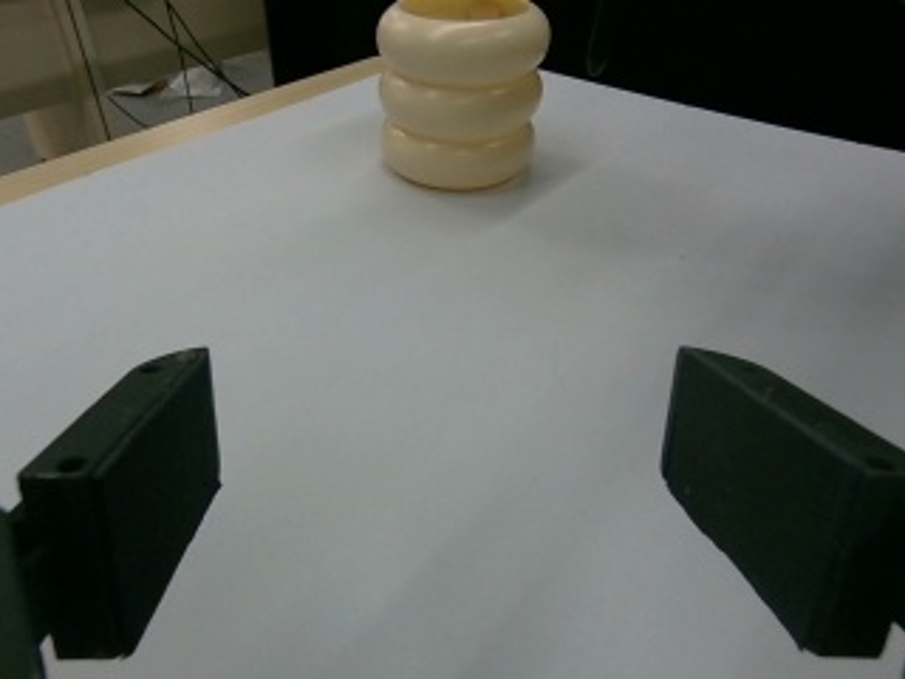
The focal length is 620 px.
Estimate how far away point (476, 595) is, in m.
0.192
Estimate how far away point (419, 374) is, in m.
0.268
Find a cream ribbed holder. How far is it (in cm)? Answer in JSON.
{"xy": [459, 94], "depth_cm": 35.3}
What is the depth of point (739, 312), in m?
0.301
